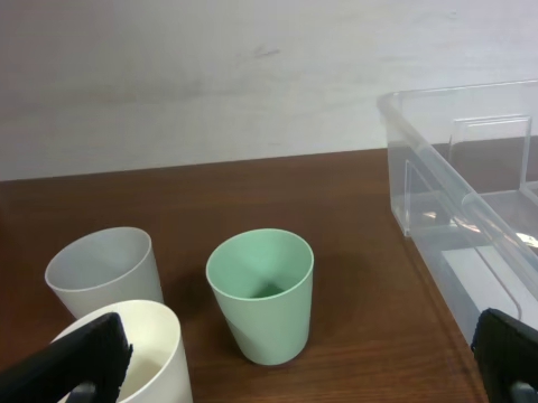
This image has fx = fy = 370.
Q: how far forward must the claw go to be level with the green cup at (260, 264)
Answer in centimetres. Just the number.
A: 18.0
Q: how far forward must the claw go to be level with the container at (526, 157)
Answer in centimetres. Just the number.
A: 35.0
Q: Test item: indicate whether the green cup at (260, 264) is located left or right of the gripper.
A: left
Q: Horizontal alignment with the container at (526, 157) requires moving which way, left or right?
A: right
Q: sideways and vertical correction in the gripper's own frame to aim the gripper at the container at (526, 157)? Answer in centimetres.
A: right by 27.0 and down by 7.2
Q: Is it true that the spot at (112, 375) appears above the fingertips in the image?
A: no
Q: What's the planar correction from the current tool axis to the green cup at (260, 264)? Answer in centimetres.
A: left by 3.6 and down by 10.8
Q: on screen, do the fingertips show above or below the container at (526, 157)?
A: below
